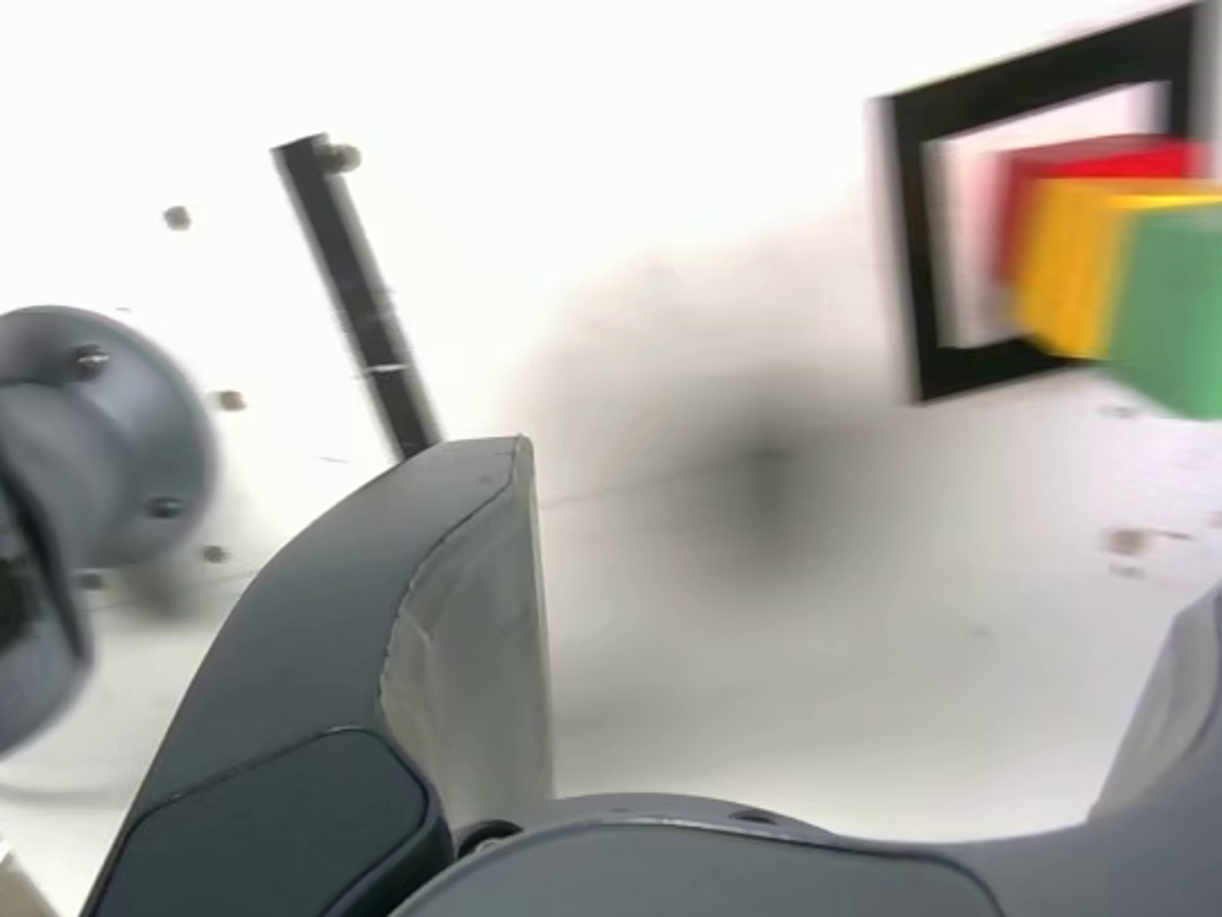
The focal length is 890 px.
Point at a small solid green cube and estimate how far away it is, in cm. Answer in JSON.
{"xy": [1180, 347], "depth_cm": 20.1}
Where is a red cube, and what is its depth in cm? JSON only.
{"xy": [1114, 155], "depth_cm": 24.6}
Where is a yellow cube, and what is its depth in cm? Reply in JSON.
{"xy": [1069, 268], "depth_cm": 24.2}
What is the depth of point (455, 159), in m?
0.289
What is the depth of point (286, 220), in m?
0.301
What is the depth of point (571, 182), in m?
0.290
